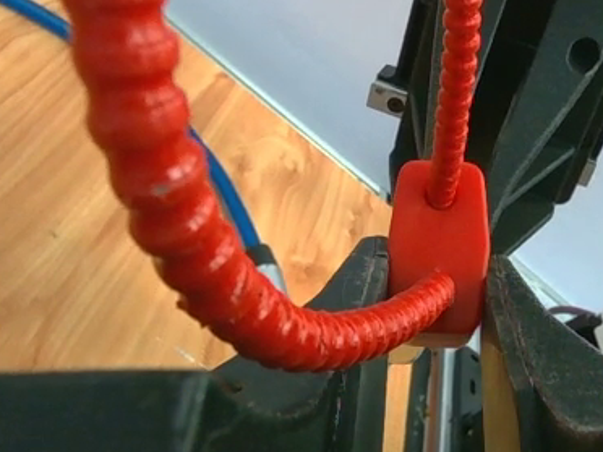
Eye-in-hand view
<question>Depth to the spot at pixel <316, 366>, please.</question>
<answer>The depth is 8.0 cm.</answer>
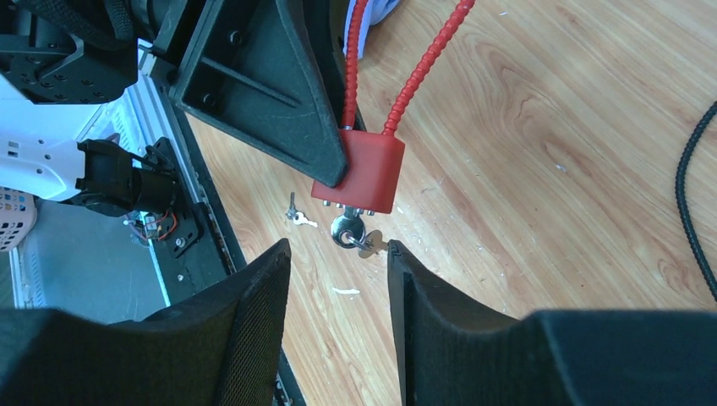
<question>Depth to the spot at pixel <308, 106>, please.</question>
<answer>The depth is 14.8 cm.</answer>
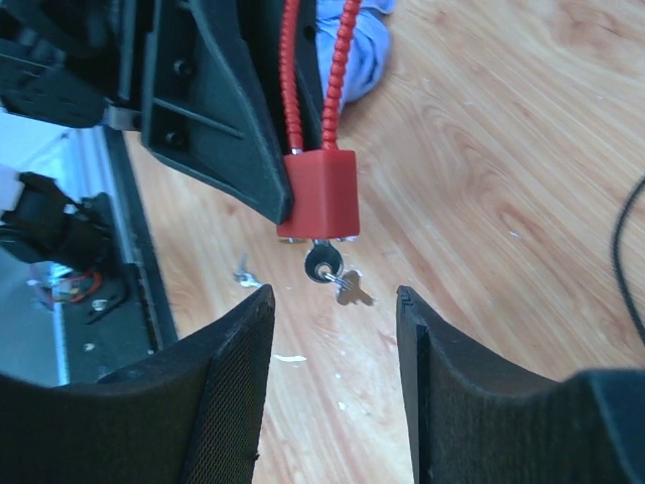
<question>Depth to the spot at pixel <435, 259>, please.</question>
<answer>The depth is 40.3 cm.</answer>
